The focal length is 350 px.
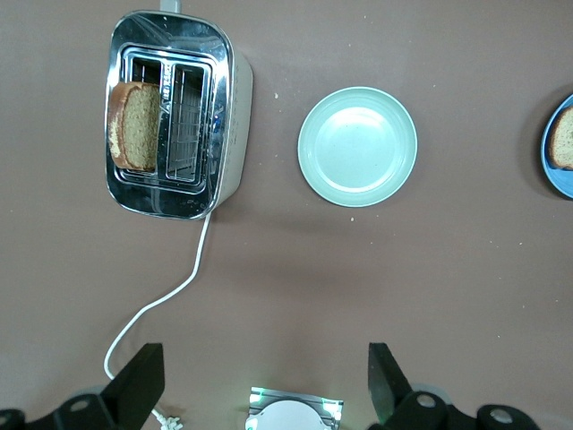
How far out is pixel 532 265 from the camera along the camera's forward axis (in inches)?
25.26

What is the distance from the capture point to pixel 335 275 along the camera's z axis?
2.171 feet

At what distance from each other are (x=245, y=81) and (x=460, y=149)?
380 millimetres

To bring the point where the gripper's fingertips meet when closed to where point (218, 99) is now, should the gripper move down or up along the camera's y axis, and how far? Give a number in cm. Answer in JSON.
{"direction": "up", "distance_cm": 20.6}

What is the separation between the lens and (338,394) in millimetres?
727

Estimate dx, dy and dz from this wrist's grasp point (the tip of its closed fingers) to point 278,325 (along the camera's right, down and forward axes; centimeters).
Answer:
(-1.1, 15.1, 52.8)

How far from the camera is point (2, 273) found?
0.69 meters

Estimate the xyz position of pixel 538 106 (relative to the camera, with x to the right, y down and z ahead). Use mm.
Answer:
(417, -188, 575)

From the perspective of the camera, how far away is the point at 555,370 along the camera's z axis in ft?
2.27

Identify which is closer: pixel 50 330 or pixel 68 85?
pixel 68 85

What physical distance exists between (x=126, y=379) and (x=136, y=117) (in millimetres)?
360

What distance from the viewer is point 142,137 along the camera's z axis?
1.408 ft

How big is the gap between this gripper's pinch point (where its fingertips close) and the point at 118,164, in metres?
0.34

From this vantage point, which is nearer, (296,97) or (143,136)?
(143,136)

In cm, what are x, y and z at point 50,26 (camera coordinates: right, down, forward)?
(-39.9, -32.1, 57.6)

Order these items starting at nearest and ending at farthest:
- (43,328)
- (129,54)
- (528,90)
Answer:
(129,54), (528,90), (43,328)

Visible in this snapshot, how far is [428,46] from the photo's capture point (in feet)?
1.84

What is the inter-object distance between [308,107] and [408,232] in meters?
0.29

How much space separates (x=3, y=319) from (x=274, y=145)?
0.67 metres

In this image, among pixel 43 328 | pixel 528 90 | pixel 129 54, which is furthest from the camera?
pixel 43 328

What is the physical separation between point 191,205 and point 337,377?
1.614 ft

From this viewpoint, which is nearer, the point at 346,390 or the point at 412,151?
the point at 412,151

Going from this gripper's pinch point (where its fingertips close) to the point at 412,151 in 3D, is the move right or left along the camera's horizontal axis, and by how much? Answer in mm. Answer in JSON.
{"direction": "right", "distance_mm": 216}

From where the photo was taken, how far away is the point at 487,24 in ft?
1.80

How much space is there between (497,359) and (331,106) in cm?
59.7

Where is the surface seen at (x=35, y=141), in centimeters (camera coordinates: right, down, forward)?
(-46.0, -14.1, 62.3)

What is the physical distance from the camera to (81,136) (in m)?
0.62
